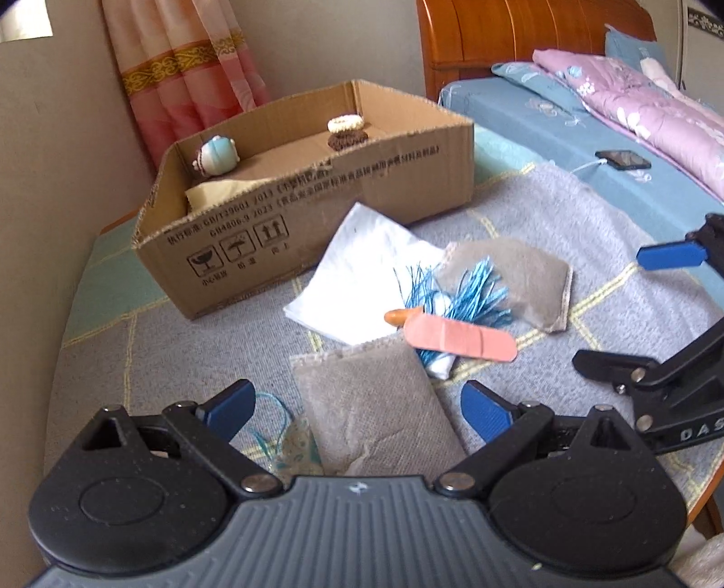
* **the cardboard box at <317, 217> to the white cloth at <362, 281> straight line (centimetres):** 5
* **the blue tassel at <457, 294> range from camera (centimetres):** 19
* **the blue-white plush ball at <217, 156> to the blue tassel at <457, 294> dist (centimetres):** 31
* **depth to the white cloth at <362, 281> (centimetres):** 22
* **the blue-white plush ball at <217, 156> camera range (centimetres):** 34
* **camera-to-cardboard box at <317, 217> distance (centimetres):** 22
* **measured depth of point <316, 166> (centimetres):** 19
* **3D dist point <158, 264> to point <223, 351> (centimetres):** 7
